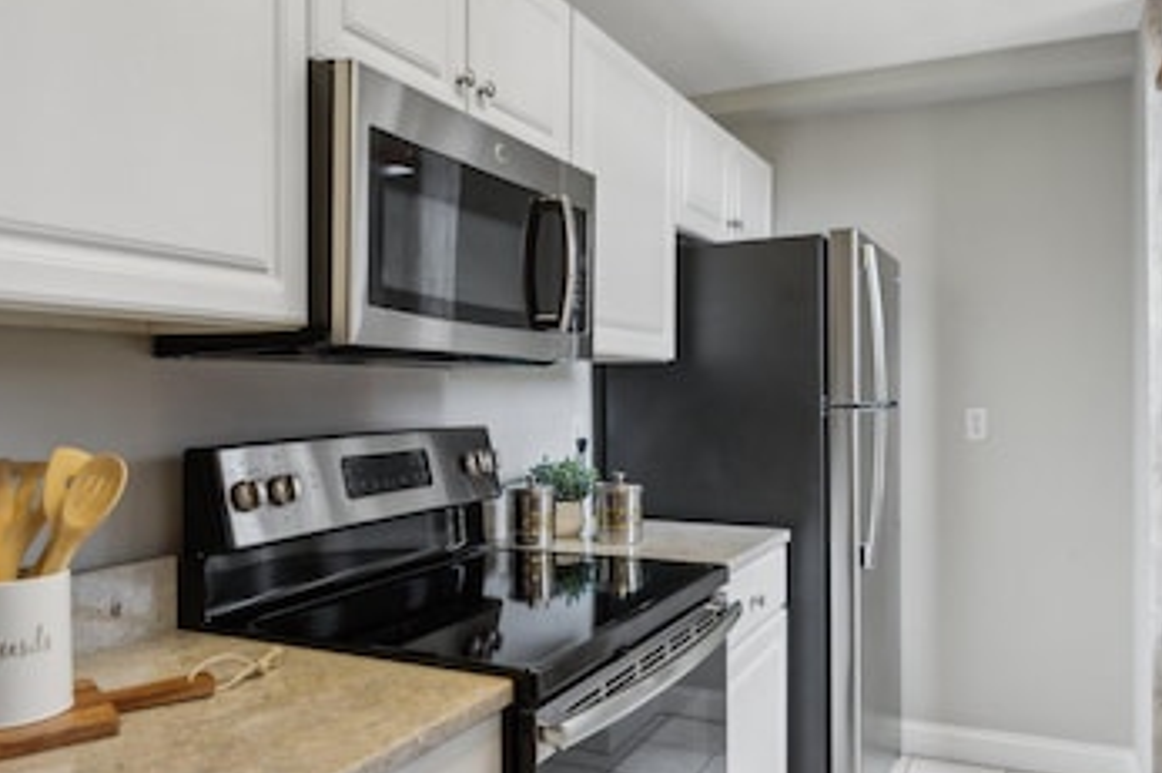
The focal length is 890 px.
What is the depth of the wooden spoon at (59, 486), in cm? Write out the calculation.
Edges: (88, 451), (45, 517)
Real size parallel to the image plane ≈ 9.4 cm
Size in the image = √((88 − 45)² + (517 − 451)²) = 79 px
Distance = focal length × real size / size in the image = 890 × 9.4 / 79 = 105.9 cm
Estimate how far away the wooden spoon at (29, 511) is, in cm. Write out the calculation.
Edges: (24, 460), (26, 575)
Real size parallel to the image plane ≈ 13.7 cm
Size in the image = √((26 − 24)² + (575 − 460)²) = 115 px
Distance = focal length × real size / size in the image = 890 × 13.7 / 115 = 106.0 cm
